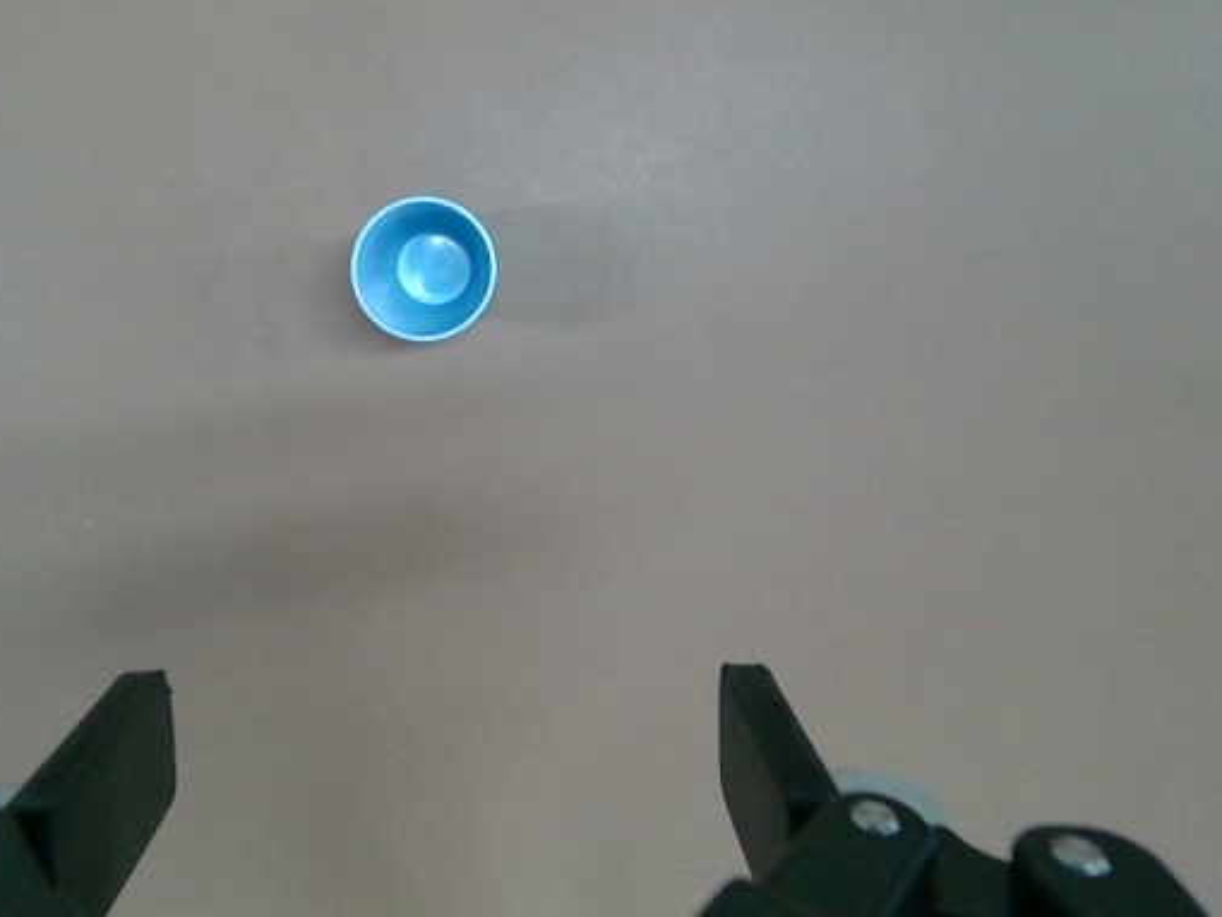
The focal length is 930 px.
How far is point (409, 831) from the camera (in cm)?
63.5
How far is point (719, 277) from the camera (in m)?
0.603
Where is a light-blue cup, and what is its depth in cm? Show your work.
Location: (423, 258)
Endpoints: (351, 270), (495, 270)
Apparent size = 495 - 351 = 144 px
True size: about 8.7 cm
Depth = focal length * true size / apparent size = 930 * 8.7 / 144 = 56.2 cm
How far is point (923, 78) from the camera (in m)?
0.592
